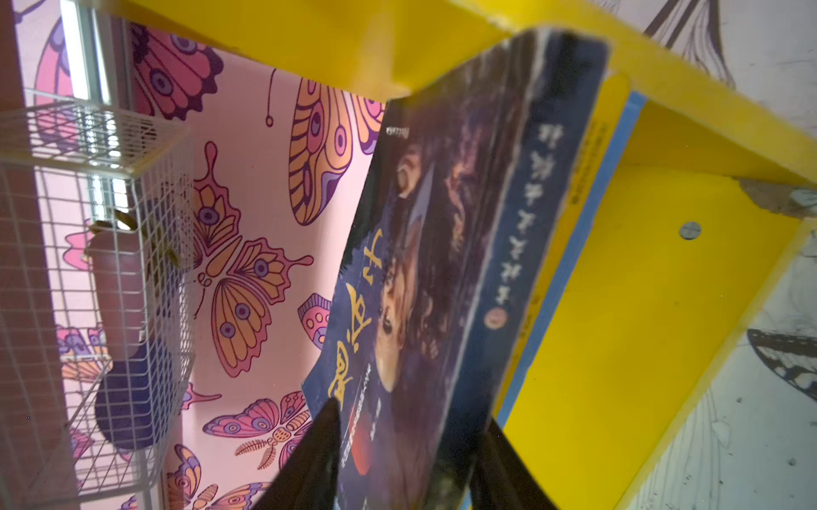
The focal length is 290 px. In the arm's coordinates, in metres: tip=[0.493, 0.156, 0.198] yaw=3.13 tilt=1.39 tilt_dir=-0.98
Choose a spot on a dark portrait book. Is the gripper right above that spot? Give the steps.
Dark portrait book: pixel (475, 156)
Going straight down, the gripper lands at: (737, 406)
Error right in the image ≈ 0.057 m (measured parallel to the ground, though from here the point appears left of the landing spot)
Error up in the image ≈ 0.053 m
Image right, in the arm's axes = (cos(yaw), sin(yaw)) = (cos(3.13), sin(3.13)) = (-1.000, 0.012)
Image up, in the arm's axes = (-sin(yaw), cos(yaw)) = (-0.012, -1.000)
Move = error right × image right + error up × image up = 0.057 × (-1.000, 0.012) + 0.053 × (-0.012, -1.000) = (-0.058, -0.052) m
Goal = tip + move = (0.493, 0.156) + (-0.058, -0.052) = (0.435, 0.104) m
Length of the move = √((-0.058)² + (-0.052)²) = 0.078 m
Lined up (within 0.02 m)? 0.078 ≥ 0.02, so no
